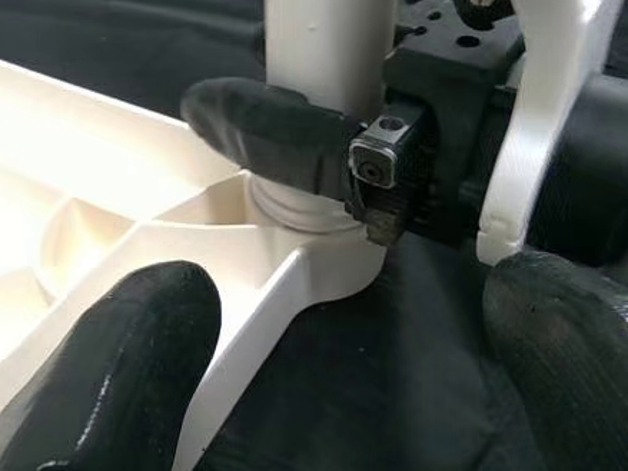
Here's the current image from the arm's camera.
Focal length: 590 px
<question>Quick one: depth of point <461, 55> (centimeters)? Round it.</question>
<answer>Approximately 13 cm</answer>
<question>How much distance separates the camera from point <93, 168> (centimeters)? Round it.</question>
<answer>Approximately 23 cm</answer>
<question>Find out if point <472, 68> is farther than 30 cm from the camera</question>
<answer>Nope</answer>
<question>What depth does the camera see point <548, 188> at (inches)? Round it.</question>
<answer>Approximately 5 in</answer>
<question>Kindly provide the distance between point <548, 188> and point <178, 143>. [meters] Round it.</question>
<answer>Approximately 0.13 m</answer>
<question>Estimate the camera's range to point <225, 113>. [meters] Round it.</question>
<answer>Approximately 0.17 m</answer>
